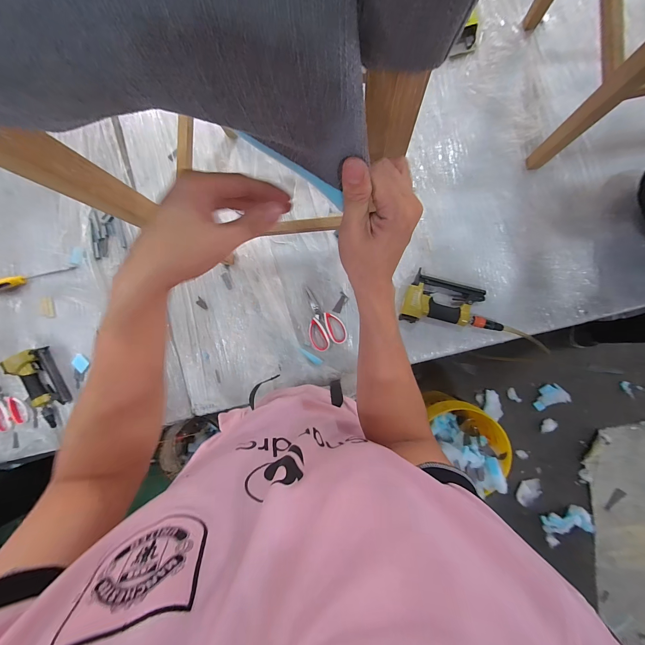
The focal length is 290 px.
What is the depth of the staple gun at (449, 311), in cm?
75.4
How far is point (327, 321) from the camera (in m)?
0.789
